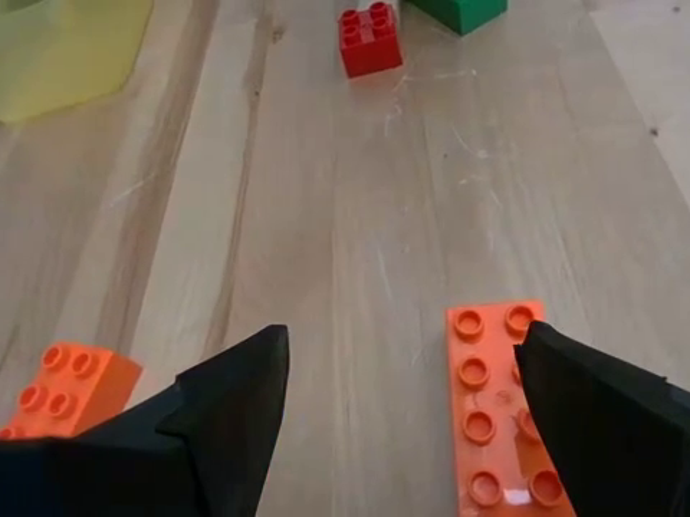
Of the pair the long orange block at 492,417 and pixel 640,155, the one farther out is pixel 640,155.
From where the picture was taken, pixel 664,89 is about two hundred millimetres away.
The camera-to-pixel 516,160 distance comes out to two hundred three millimetres.
